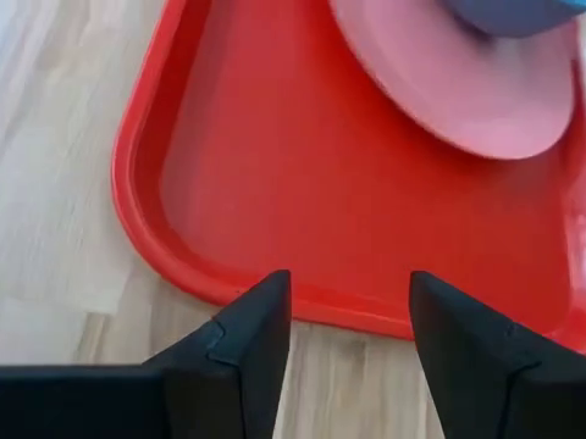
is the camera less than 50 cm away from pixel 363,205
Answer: yes
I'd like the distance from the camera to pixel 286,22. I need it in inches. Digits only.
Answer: 10.7
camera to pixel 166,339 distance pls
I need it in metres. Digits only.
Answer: 0.191
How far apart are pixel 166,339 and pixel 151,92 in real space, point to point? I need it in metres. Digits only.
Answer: 0.122
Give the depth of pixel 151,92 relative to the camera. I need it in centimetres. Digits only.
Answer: 20.2
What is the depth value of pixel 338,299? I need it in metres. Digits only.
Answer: 0.222
